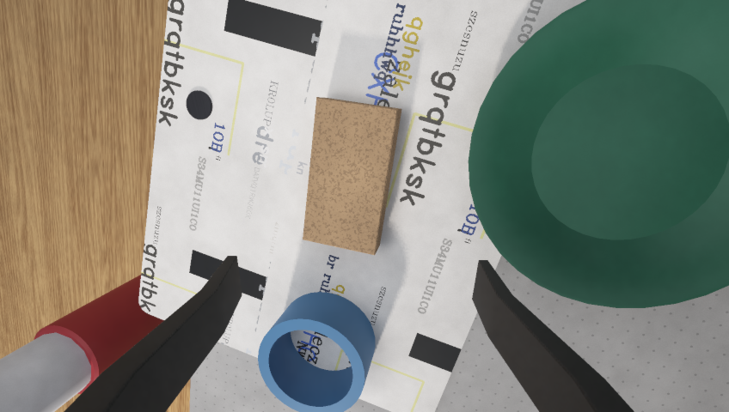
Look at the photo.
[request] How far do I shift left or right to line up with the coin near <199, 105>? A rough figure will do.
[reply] Left by 14 cm
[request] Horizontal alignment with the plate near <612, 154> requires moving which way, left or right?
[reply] Right
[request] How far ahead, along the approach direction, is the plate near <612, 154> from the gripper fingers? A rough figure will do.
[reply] About 12 cm
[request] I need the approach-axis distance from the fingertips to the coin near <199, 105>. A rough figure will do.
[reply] About 20 cm
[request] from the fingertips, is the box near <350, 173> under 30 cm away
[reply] Yes
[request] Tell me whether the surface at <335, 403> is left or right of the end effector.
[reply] Left
